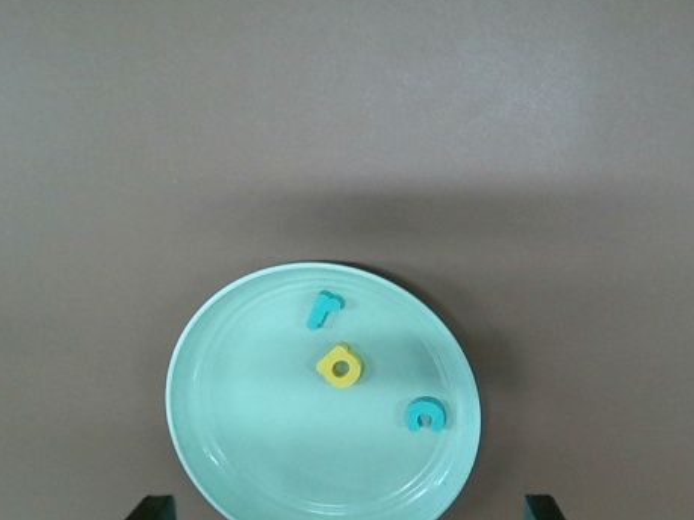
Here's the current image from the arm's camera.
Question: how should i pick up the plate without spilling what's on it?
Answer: hold it level by the rim

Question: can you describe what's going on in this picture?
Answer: a round mint-green plate sits on a plain grey-brown surface, with three small letter-like pieces on it, two blue and one yellow. the tips of a dark gripper poke in at the bottom edge, and there's a soft shadow above and to the right of the plate.

Question: Taking 0.1 metres as the threshold, is the spot at pixel column 644, row 6 beyond it from the camera?
Answer: yes

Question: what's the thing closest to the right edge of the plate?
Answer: it's a small blue arch-shaped piece, like a letter n.

Question: quick check: the spot at pixel column 555, row 58 or the spot at pixel column 251, row 457 closer to cam?
Answer: spot at pixel column 555, row 58

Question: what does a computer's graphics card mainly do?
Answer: renders images for the display

Question: Find the distance between the spot at pixel column 551, row 340 and the camera. Give it in metres. Number only.
Answer: 0.354

Question: Is the distance from the camera to the spot at pixel column 357, row 30 smaller than the distance from the camera to the green plate at column 226, row 461?
Answer: yes

